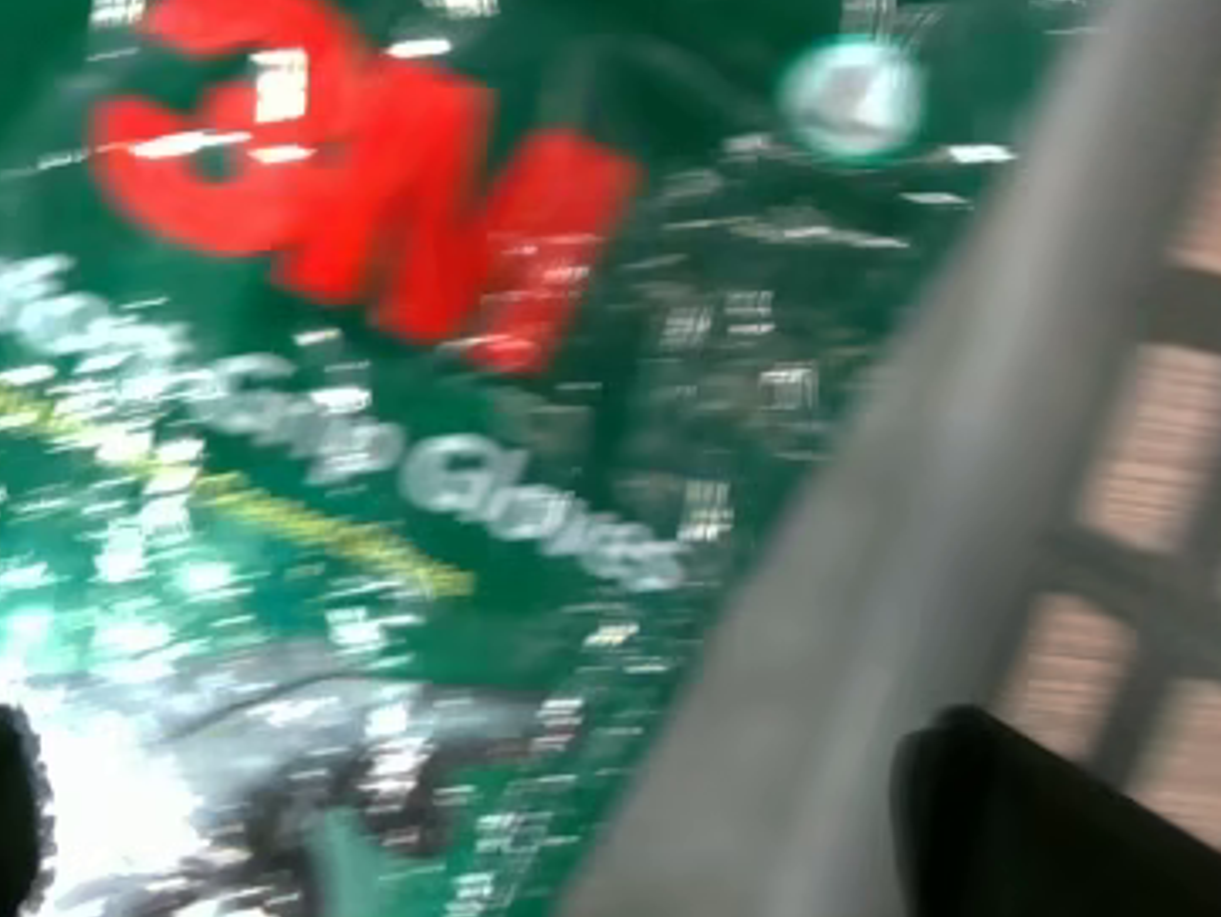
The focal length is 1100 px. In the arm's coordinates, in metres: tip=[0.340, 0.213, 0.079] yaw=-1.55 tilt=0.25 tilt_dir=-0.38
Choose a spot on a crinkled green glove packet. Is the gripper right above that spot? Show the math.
Crinkled green glove packet: at (394, 116)
Going straight down, the gripper lands at: (441, 517)
Gap right in the image ~ -0.007 m
Gap up in the image ~ 0.055 m
Image right, in the arm's axes = (cos(yaw), sin(yaw)) = (cos(-1.55), sin(-1.55)) = (0.021, -1.000)
Image up, in the arm's axes = (-sin(yaw), cos(yaw)) = (1.000, 0.021)
Move = gap right * image right + gap up * image up = -0.007 * (0.021, -1.000) + 0.055 * (1.000, 0.021) = (0.055, 0.008) m
Goal = tip + move = (0.340, 0.213) + (0.055, 0.008) = (0.395, 0.221) m
Distance to move = sqrt(0.055**2 + 0.008**2) = 0.056 m
Lined up (within 0.02 m)? 0.056 >= 0.02, so no
